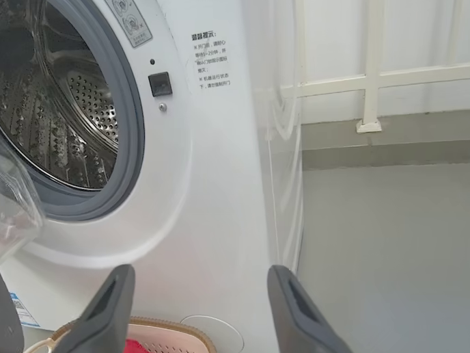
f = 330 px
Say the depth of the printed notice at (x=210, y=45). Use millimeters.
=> About 279mm.
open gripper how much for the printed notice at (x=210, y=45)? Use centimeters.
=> I'd say 2.9cm.
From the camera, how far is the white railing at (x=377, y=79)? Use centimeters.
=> Depth: 91.6cm.
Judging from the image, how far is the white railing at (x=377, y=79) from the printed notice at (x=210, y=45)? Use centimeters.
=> approx 85.3cm
